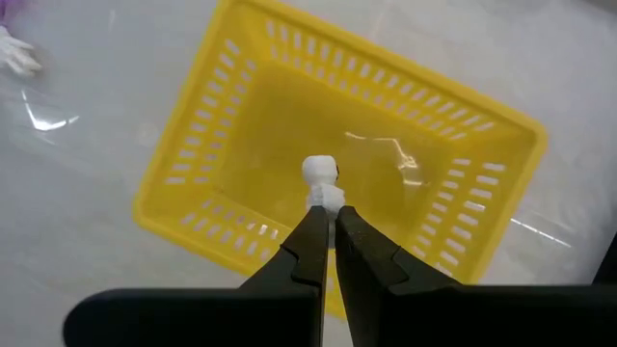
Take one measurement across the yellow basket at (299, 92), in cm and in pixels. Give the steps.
Actual span ≈ 15.2 cm
Opposite edges: (179, 101), (497, 243)
Span in pixels = √((497 − 179)² + (243 − 101)²) = 348 px
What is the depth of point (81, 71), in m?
0.19
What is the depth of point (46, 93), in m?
0.19
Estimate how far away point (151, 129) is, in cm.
19.4
